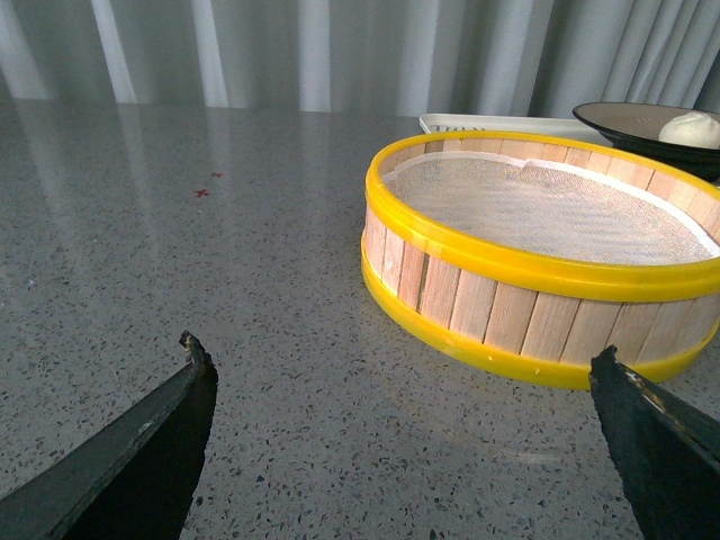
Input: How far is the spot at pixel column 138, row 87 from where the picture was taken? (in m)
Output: Looks like 0.669 m.
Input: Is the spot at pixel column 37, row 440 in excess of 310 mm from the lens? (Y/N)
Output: N
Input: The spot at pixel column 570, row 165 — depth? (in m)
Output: Roughly 0.362 m from the viewpoint.
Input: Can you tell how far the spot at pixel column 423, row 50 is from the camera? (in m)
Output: Roughly 0.656 m.
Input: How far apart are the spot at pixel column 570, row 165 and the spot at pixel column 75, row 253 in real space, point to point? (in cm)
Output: I'd say 37.6 cm.
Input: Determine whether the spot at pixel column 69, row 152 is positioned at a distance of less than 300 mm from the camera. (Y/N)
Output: N
